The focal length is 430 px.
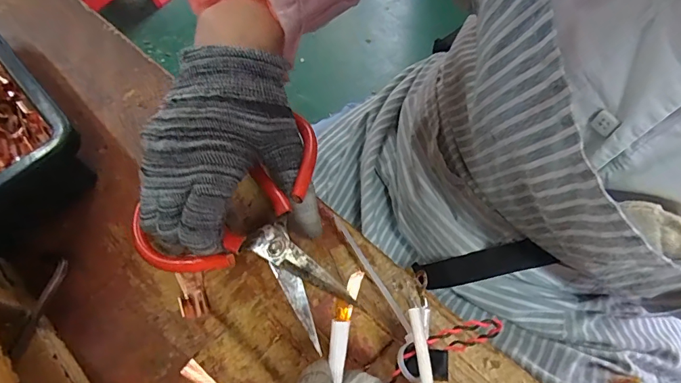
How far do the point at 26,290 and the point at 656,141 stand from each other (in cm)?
37.2

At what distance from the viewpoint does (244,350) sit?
0.265 m

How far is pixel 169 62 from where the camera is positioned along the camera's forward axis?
1250mm

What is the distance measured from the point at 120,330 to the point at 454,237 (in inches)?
10.34

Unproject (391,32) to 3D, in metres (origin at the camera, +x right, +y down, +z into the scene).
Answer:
(0.141, -0.439, 1.181)

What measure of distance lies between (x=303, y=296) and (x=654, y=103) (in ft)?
0.602

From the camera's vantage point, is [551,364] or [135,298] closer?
[135,298]

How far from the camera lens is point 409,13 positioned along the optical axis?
3.892ft

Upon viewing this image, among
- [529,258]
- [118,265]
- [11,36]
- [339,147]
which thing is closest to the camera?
[118,265]

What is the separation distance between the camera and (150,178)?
0.240 meters

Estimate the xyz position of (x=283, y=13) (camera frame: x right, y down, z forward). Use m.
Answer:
(-0.035, -0.111, 0.268)

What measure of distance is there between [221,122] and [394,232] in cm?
28.2

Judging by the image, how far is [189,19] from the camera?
1369 mm

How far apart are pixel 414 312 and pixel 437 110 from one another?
0.227m

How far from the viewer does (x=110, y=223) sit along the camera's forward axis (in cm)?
30.2

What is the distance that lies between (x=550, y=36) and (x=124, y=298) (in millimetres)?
292

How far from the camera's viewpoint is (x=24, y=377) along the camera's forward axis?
0.789 feet

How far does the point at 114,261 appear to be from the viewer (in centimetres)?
29.3

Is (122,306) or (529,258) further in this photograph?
(529,258)

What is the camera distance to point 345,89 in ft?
3.900

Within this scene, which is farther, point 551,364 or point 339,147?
point 339,147

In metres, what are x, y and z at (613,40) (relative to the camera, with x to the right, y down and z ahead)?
(0.126, -0.070, 0.199)

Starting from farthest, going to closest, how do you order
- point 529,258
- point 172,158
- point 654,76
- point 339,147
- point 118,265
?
point 339,147
point 529,258
point 118,265
point 172,158
point 654,76
